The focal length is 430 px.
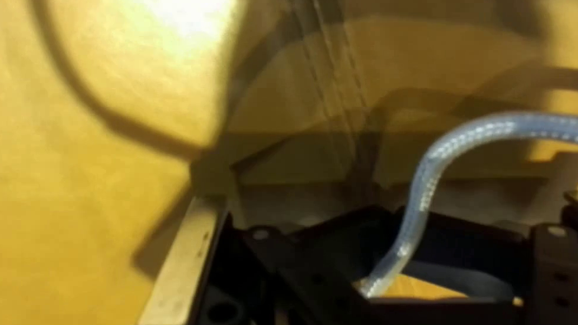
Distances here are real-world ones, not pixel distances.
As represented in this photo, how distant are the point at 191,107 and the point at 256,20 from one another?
33 mm

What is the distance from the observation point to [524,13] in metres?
0.114

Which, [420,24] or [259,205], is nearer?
[420,24]

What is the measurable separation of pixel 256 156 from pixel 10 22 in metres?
0.077

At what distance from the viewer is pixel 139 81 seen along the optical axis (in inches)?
5.05

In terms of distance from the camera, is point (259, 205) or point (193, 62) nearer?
point (193, 62)

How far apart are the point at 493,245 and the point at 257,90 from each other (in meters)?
0.082

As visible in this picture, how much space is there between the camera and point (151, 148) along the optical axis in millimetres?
138

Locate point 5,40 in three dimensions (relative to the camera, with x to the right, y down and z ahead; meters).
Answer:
(-0.078, -0.034, 0.122)

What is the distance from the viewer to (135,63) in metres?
0.126

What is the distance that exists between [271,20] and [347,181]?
0.057 meters

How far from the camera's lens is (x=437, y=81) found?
0.411 feet

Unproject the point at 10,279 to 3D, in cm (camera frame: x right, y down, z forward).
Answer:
(-10.2, 4.3, 16.3)

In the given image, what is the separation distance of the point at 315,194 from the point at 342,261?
0.027 meters

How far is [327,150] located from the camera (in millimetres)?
138

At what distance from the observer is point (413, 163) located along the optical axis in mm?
139

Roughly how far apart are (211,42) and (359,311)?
0.082 m

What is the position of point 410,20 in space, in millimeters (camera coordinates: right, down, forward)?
(34, -39, 118)

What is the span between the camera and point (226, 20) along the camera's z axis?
0.394ft

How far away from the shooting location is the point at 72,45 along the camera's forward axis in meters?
0.123
